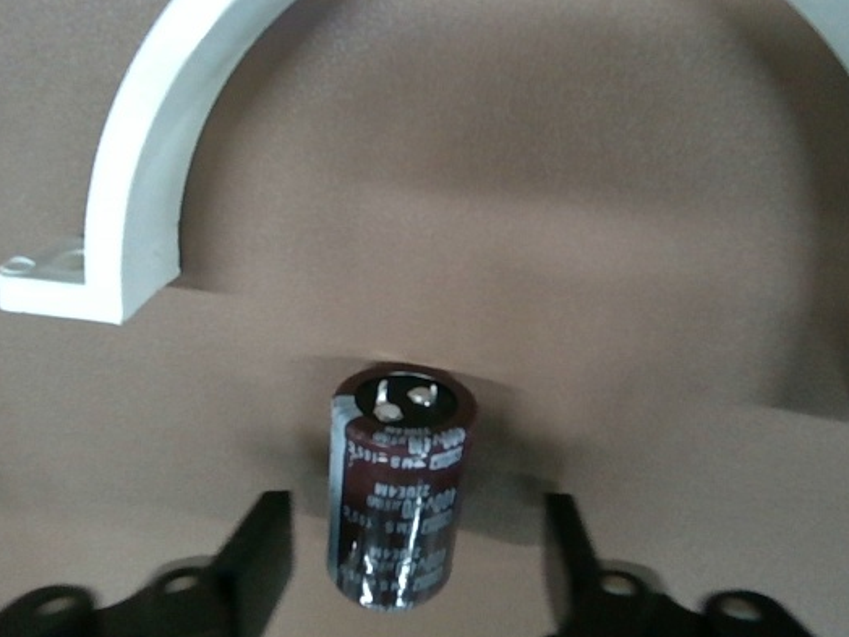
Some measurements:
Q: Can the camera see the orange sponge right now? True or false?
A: False
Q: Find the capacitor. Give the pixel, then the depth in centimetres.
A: x=399, y=485, 12.2 cm
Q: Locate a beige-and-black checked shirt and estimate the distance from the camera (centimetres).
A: Can't see any beige-and-black checked shirt
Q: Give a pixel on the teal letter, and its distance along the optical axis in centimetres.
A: No teal letter in view
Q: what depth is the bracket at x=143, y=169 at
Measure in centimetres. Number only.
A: 11.0
